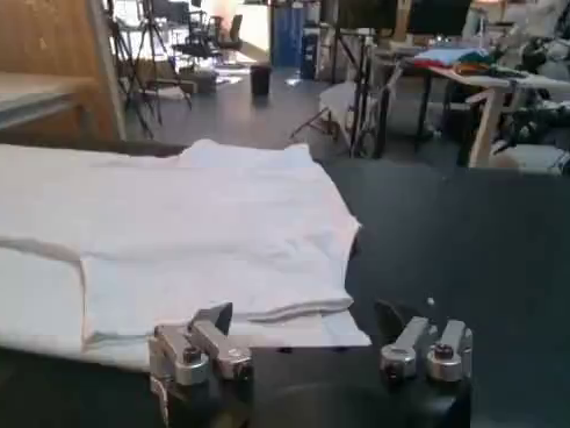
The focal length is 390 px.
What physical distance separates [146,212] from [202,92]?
534.5 cm

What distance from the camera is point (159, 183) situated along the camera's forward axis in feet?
1.57

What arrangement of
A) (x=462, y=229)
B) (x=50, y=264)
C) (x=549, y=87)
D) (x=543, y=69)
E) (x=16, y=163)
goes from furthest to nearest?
(x=543, y=69) → (x=549, y=87) → (x=16, y=163) → (x=462, y=229) → (x=50, y=264)

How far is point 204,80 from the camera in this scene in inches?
215.70

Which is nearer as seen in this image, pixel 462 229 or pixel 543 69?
pixel 462 229

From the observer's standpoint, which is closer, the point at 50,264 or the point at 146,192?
the point at 50,264

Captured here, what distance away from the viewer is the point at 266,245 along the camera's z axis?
13.84 inches

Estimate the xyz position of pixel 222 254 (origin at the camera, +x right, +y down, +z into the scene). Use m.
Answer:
(-0.055, 0.035, 0.338)

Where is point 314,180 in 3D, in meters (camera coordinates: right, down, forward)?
(0.037, -0.042, 0.496)

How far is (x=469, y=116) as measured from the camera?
2.14m

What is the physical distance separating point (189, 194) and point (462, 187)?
34.2 cm

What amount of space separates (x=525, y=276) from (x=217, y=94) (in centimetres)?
532.0

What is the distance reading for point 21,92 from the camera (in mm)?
996

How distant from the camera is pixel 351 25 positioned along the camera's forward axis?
6.976 ft

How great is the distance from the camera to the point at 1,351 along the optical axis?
241 mm

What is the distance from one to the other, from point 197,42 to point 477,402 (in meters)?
6.52

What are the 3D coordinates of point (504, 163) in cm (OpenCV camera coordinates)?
(145.0, -33.3, 251.7)

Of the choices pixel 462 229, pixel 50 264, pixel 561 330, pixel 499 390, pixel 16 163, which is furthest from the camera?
pixel 16 163

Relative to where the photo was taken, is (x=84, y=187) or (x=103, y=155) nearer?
(x=84, y=187)

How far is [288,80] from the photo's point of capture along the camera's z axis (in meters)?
6.49

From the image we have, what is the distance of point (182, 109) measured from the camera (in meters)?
4.43

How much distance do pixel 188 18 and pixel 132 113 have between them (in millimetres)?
2698

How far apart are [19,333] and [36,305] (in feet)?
0.09
